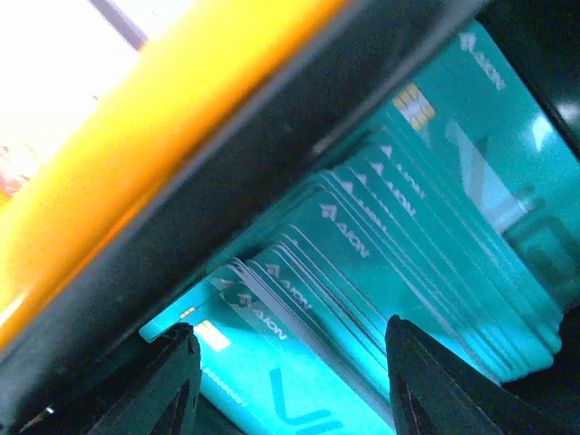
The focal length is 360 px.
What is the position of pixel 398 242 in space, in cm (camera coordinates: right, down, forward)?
(3.1, 0.7, 10.4)

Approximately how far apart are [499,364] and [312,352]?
59 millimetres

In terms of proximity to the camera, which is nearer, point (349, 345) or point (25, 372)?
point (25, 372)

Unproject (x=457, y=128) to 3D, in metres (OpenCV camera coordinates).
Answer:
(0.046, -0.025, 0.097)

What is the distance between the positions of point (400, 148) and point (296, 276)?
1.84 inches

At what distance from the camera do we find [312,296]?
10.5 centimetres

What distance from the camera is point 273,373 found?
110 mm

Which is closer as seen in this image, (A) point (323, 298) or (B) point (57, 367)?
(B) point (57, 367)

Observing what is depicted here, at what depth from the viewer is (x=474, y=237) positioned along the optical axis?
10.5 cm

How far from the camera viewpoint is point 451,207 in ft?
0.34

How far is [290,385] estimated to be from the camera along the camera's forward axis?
11.1 centimetres

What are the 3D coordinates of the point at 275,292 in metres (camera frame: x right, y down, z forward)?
(-0.005, 0.021, 0.104)

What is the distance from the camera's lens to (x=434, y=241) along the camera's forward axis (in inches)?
4.10

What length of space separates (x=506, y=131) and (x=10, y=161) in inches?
5.66

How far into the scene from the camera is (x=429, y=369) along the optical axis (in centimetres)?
6.9

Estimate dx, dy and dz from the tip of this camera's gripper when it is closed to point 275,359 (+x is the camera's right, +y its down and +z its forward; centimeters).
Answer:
(-0.6, 1.0, 1.4)

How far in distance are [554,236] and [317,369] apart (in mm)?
82

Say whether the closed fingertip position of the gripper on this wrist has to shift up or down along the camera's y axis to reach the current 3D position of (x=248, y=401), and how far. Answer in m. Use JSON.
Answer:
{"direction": "down", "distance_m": 0.025}

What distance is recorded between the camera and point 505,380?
0.11 meters

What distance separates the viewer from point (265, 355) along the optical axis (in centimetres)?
10.9

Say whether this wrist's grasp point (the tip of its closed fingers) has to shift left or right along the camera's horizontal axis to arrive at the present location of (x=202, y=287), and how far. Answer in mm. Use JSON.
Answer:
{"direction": "left", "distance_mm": 26}

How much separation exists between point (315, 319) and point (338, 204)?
3.5 cm

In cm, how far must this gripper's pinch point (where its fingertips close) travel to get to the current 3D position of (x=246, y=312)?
1.7

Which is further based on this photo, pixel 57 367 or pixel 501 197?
pixel 501 197

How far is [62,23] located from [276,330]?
0.10 metres
